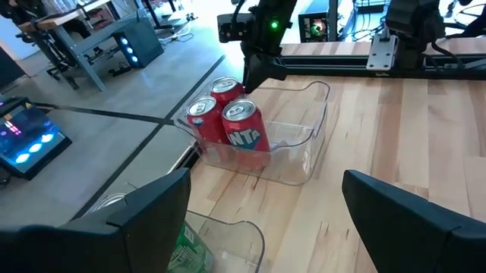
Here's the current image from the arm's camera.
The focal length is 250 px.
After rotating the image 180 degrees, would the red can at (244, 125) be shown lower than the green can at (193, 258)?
Yes
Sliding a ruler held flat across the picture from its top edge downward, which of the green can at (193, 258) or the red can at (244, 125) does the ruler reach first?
The red can
